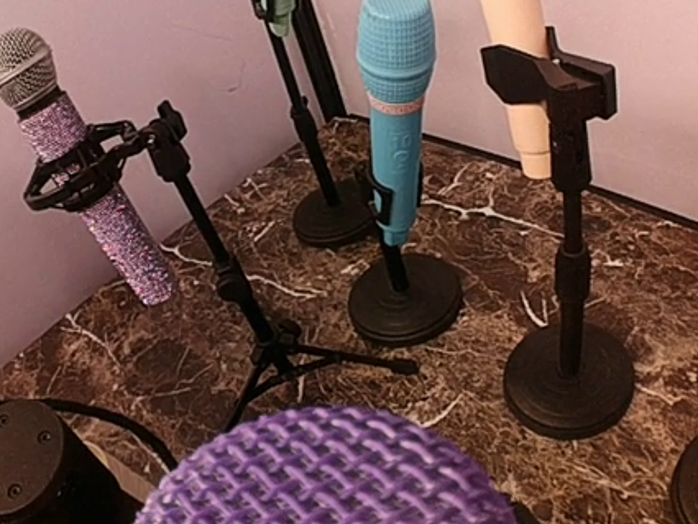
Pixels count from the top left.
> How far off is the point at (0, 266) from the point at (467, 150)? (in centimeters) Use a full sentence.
The distance of the point at (467, 150) from the point at (0, 266) is about 64.7 cm.
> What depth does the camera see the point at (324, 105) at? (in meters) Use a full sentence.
Relative to the camera, the point at (324, 105) sits at a depth of 0.908 m.
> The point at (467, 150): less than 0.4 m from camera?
No.
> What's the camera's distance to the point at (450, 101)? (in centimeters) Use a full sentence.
From where the picture was taken, the point at (450, 101) is about 71.9 cm away.
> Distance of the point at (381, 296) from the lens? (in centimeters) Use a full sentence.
The camera is separated from the point at (381, 296) by 54.3 cm.
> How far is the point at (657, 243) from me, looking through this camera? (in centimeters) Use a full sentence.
Looking through the camera, the point at (657, 243) is about 50.9 cm away.
